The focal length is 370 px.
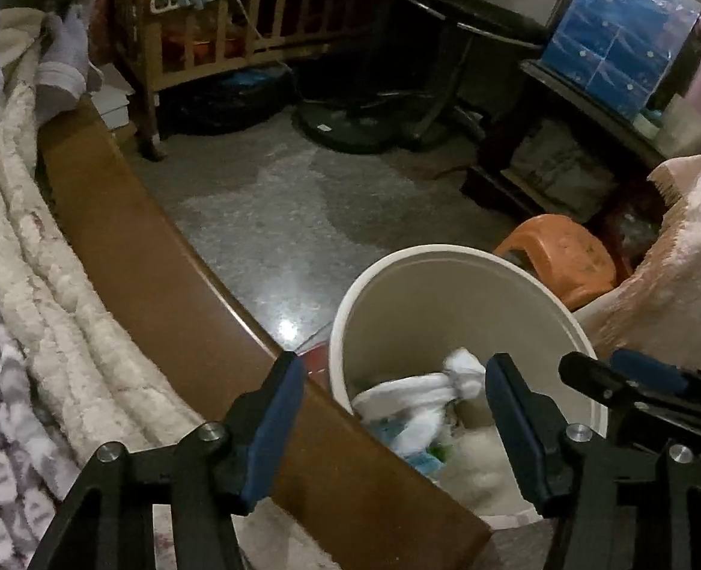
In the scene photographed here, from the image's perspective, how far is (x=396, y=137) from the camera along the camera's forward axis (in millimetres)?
1098

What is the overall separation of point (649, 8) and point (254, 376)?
97.0cm

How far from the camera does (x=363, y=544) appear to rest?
13.1 cm

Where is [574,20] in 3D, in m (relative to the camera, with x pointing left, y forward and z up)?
(-0.498, 0.573, 0.615)

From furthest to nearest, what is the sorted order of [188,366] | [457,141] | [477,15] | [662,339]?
[457,141]
[477,15]
[662,339]
[188,366]

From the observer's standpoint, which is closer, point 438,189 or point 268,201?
point 268,201

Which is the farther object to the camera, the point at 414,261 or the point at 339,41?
the point at 339,41

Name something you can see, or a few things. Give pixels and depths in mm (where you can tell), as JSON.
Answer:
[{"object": "cream round bin", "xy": [399, 270], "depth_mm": 337}, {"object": "crumpled white tissue", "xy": [462, 370]}]

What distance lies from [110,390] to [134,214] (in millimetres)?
134

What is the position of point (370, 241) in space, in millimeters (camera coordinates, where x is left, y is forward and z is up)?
(-47, 864, 102)

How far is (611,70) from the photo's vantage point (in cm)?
56.8

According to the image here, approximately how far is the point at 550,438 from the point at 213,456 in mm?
77

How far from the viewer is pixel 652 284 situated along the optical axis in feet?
1.090

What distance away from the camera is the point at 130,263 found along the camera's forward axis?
193mm

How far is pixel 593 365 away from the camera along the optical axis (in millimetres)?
156

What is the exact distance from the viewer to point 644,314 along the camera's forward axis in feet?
1.175

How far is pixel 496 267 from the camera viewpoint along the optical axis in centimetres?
36.7

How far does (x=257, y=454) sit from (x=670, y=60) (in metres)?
0.943
